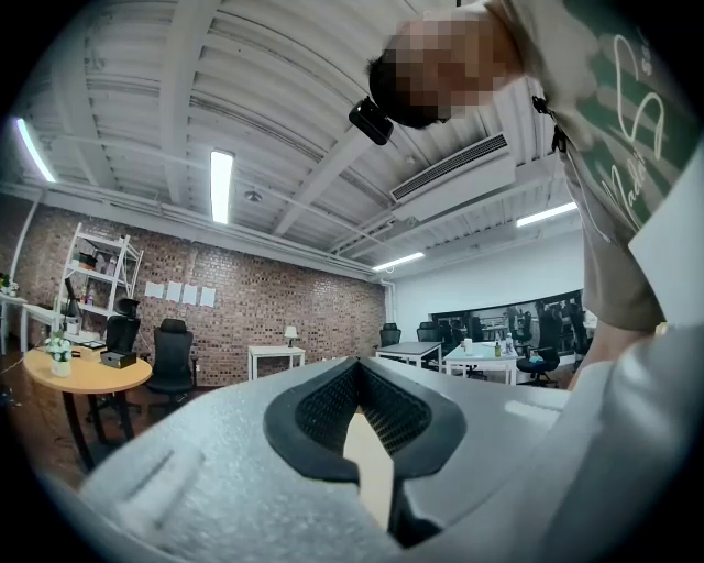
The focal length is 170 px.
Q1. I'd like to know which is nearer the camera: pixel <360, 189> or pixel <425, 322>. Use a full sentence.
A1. Between pixel <360, 189> and pixel <425, 322>, the lens is nearest to pixel <360, 189>.

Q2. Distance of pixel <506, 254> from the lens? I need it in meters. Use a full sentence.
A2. In this image, the depth of pixel <506, 254> is roughly 2.74 meters.

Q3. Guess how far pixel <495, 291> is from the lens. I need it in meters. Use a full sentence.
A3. The camera's distance to pixel <495, 291> comes out to 2.86 meters.

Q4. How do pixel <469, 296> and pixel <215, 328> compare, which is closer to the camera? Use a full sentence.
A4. In the comparison between pixel <469, 296> and pixel <215, 328>, the closer to the camera is pixel <215, 328>.

